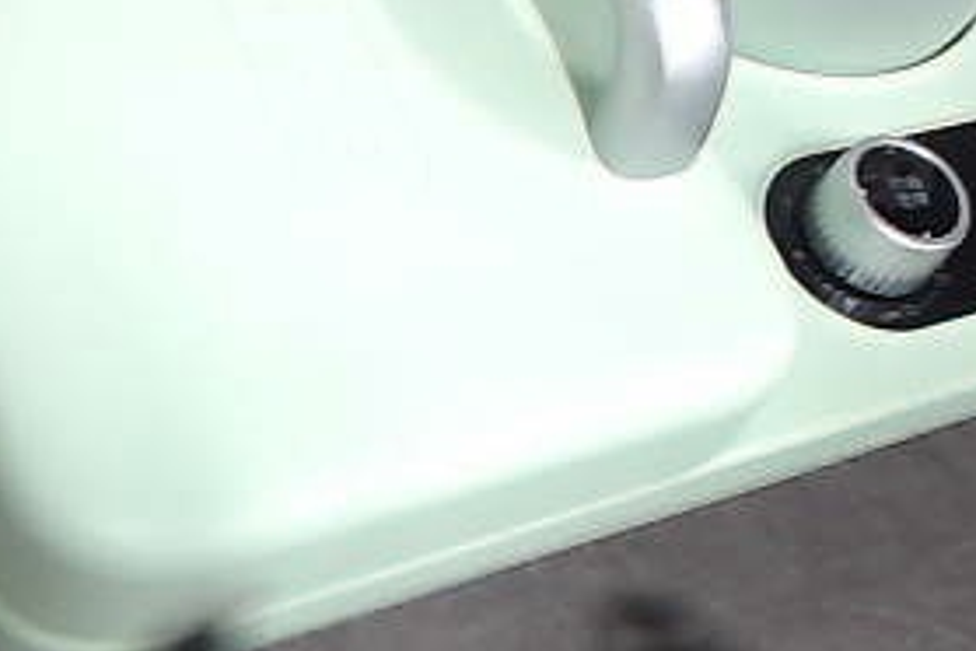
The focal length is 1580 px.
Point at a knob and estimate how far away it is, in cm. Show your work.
Location: (886, 204)
Opposite edges: (830, 271), (939, 162)
Apparent size = √((939 − 830)² + (271 − 162)²) = 154 px
True size ≈ 3.7 cm
Distance from the camera = focal length × true size ÷ apparent size = 1580 × 3.7 ÷ 154 = 38.0 cm
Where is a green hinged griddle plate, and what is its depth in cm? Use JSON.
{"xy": [173, 232], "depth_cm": 28.4}
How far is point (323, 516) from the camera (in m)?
0.264
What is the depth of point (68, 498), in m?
0.253
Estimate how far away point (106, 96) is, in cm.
29.6
